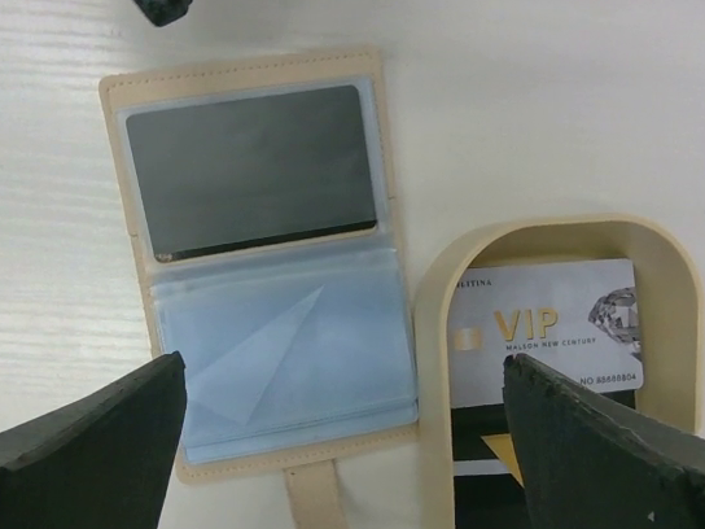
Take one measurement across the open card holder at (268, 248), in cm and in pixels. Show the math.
True size ≈ 18.0 cm
Edge pixels: (239, 62), (290, 509)
Size in pixels = √((290 - 239)² + (509 - 62)²) = 450 px
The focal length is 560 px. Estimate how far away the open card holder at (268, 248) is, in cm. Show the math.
Distance = focal length · true size / size in pixels = 560 · 18.0 / 450 = 22.4 cm
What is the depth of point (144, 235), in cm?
21.3
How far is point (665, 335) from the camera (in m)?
0.221
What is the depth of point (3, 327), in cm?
21.0
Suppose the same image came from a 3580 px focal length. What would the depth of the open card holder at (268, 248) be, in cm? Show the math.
Distance = focal length · true size / size in pixels = 3580 · 18.0 / 450 = 143.2 cm
